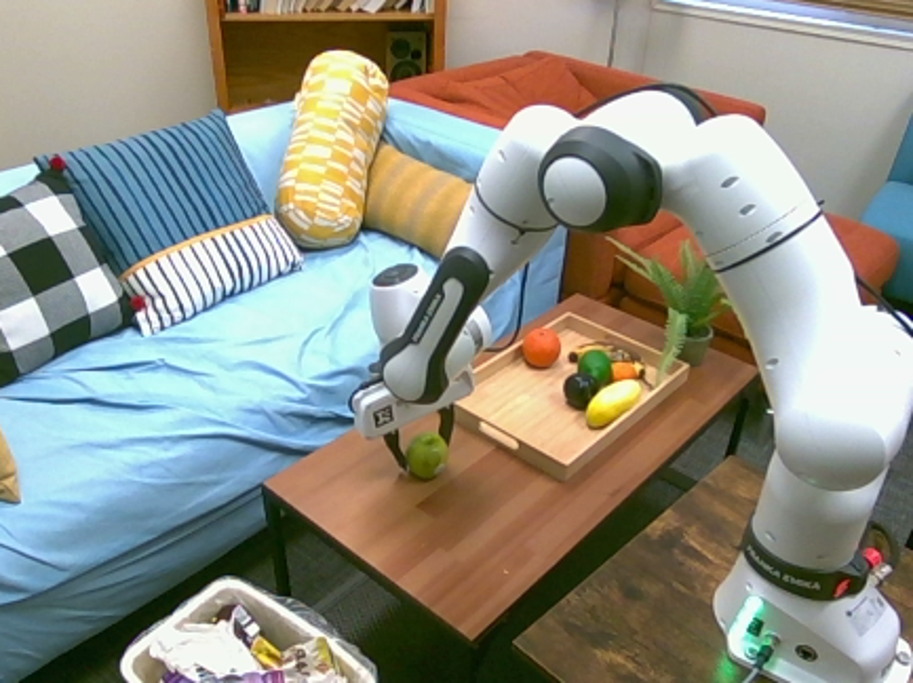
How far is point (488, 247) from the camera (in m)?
0.969
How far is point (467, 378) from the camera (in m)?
1.311
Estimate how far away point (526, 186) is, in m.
0.911
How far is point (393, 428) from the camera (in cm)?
129.2
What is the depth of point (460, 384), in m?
1.314
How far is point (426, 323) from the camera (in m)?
1.037
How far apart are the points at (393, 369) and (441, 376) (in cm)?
6.7
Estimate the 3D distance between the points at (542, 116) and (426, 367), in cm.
34.1
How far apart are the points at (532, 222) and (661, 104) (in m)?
0.185
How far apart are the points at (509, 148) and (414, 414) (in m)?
0.502
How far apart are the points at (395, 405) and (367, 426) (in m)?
0.053
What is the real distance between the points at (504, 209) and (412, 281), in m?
0.242
